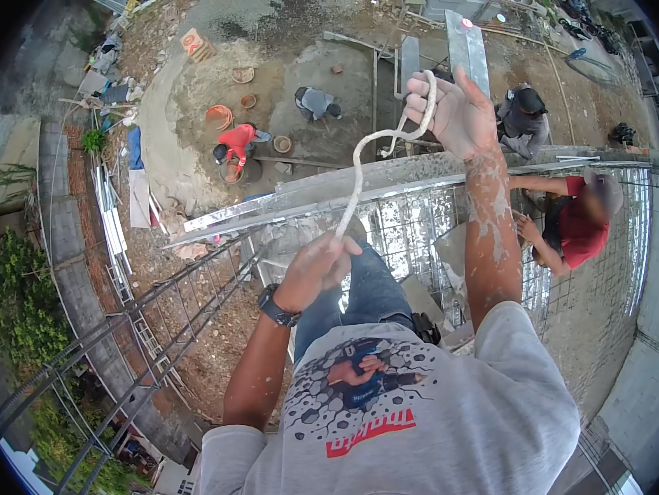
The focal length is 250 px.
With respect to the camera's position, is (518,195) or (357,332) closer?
(357,332)

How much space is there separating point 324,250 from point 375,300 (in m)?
0.329

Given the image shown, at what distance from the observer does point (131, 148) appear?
13.074ft

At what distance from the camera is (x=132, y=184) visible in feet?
13.251

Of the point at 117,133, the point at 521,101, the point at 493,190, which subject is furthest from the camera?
the point at 117,133

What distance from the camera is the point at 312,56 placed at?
3730 millimetres

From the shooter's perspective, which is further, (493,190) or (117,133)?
(117,133)

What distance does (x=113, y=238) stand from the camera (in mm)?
4298

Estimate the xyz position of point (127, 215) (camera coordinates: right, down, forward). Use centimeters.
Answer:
(-461.6, -75.6, 436.9)

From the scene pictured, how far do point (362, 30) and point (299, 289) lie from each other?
5.591 m

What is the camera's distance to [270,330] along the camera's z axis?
34.9 cm

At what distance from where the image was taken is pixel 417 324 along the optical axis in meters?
0.533

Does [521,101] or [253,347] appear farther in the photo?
[521,101]

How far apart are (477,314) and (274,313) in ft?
1.014

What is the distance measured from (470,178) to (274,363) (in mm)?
401

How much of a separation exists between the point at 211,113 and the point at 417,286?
4142 millimetres

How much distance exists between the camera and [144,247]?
4514 millimetres

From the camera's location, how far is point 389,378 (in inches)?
11.11

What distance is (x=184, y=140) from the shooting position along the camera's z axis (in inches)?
139.51

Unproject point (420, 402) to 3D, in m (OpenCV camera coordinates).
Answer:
(0.099, 0.170, 0.228)

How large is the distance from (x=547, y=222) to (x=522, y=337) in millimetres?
1505

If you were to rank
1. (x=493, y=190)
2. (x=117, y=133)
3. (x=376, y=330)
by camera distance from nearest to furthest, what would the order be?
(x=493, y=190)
(x=376, y=330)
(x=117, y=133)

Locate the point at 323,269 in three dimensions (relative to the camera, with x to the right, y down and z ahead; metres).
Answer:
(-0.008, 0.029, 0.327)
